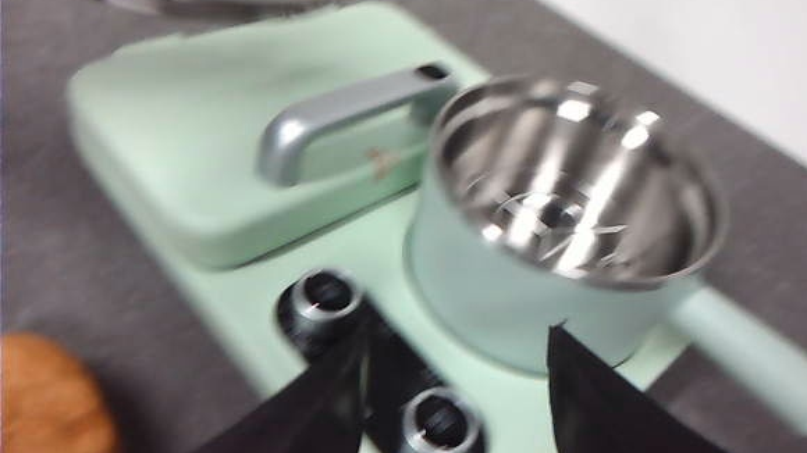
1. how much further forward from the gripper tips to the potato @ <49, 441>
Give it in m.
0.110 m.
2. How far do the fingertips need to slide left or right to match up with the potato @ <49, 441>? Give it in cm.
About 17.6 cm to the left, I think.
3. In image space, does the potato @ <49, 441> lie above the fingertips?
No.
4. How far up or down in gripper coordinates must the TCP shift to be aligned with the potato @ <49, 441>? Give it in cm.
The gripper should go 12.3 cm down.
